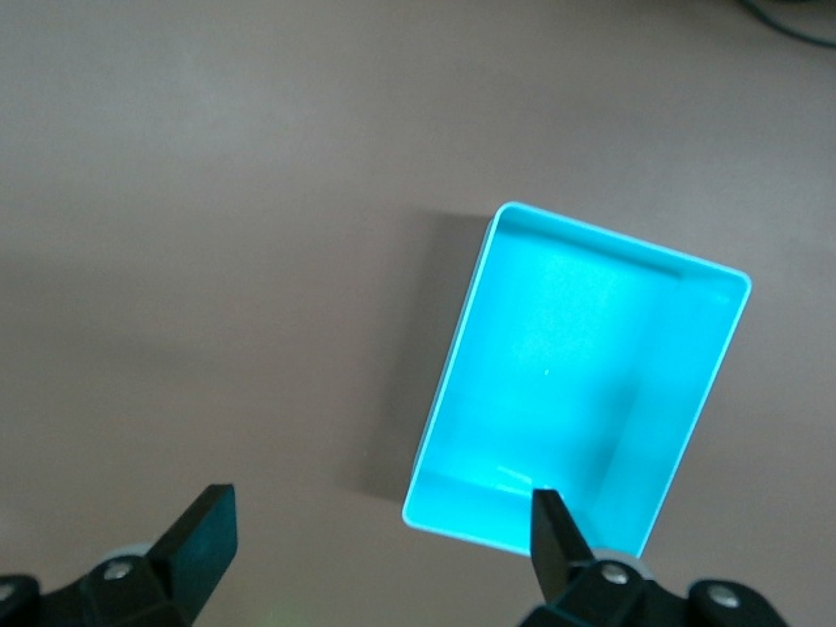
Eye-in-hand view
What direction, left or right, puts the gripper in line with the turquoise bin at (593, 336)?
A: left
B: right
B

